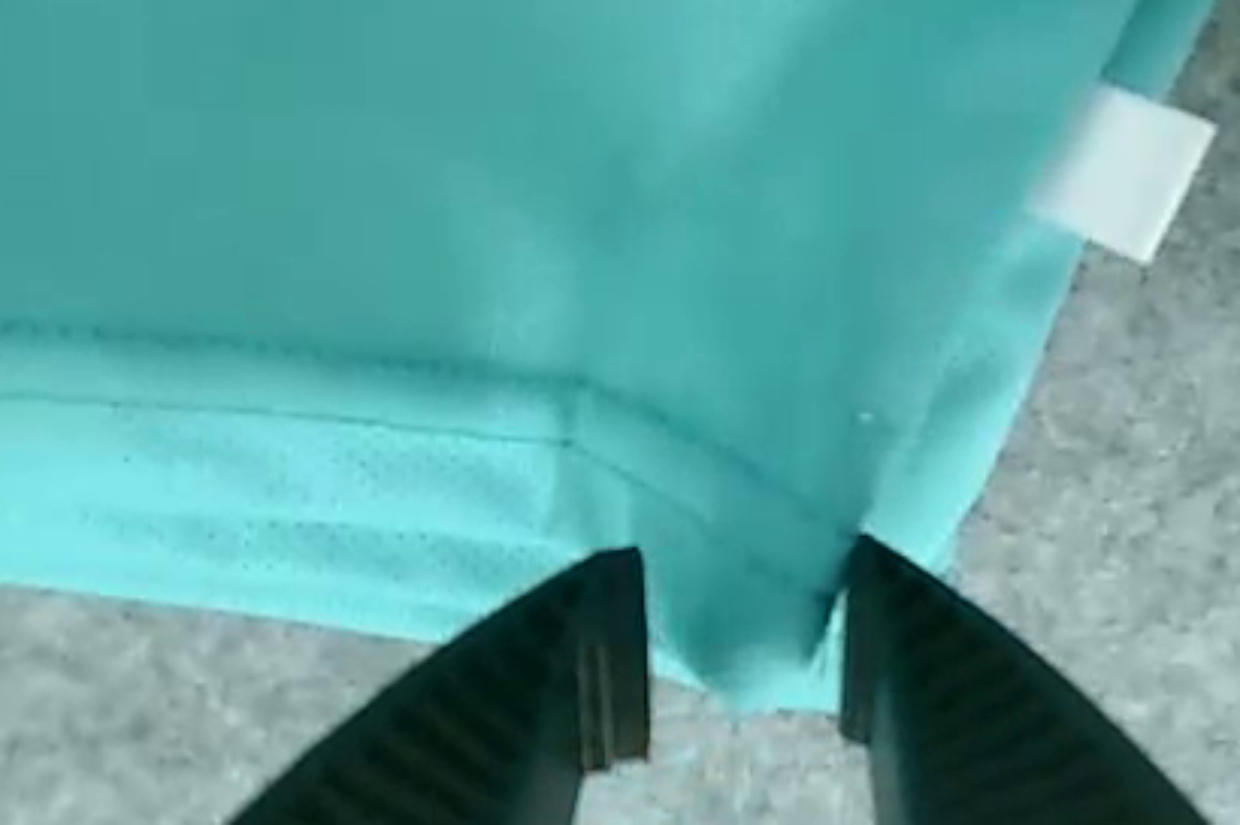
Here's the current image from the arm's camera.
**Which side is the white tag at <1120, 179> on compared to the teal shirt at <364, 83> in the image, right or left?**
right

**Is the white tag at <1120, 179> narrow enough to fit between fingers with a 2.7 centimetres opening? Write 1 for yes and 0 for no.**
1

